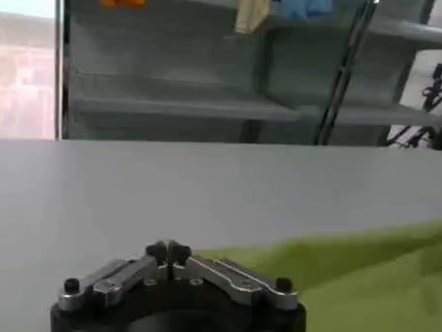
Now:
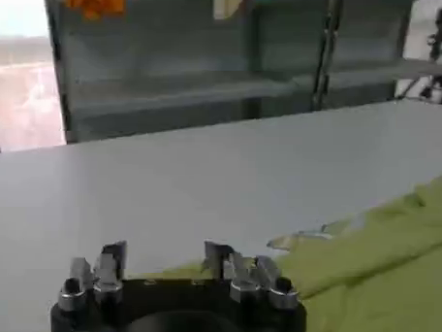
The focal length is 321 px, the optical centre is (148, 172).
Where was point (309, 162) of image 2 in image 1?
[350, 206]
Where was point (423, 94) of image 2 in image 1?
[410, 142]
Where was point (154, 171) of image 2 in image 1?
[173, 190]
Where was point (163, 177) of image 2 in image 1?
[185, 199]
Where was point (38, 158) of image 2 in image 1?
[31, 152]
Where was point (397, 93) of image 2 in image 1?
[389, 138]
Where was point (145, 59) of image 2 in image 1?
[152, 61]
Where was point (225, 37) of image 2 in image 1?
[236, 53]
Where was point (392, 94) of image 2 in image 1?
[384, 138]
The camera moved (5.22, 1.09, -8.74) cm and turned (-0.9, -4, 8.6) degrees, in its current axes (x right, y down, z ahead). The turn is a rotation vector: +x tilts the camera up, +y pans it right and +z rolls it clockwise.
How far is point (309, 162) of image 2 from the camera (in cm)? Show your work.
In image 1: (350, 206)
Lens distortion: small
Corrected for the turn = (350, 206) rotated by (0.9, 4, -8.6) degrees = (385, 169)
Disparity in x = 385 - 309 = 76 px
Pixels from centre = 385 - 148 = 237 px
Depth = (focal length * move right - pixels from centre * move ahead) / disparity = (321 * 5.22 - 237 * (-8.74)) / 76 = (1675.62 - (-2071.38)) / 76 = 3747 / 76 = 49.3 cm
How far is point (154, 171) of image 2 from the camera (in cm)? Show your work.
In image 1: (173, 190)
Lens distortion: small
Corrected for the turn = (173, 190) rotated by (0.9, 4, -8.6) degrees = (198, 179)
Disparity in x = 198 - 154 = 44 px
Pixels from centre = 198 - 148 = 50 px
Depth = (focal length * move right - pixels from centre * move ahead) / disparity = (321 * 5.22 - 50 * (-8.74)) / 44 = (1675.62 - (-437)) / 44 = 2112.62 / 44 = 48.0 cm
